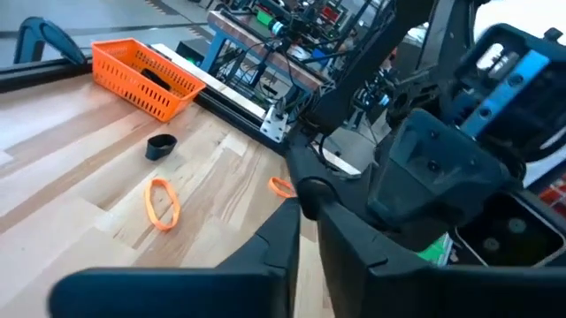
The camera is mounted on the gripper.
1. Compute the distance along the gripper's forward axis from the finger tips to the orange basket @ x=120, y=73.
34.7 cm forward.
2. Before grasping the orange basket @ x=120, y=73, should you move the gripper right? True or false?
False
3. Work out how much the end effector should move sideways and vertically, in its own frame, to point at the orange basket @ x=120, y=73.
25.7 cm left, 3.4 cm up.
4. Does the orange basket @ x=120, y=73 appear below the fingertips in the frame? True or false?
False.
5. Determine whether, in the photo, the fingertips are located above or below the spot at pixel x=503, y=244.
Above.
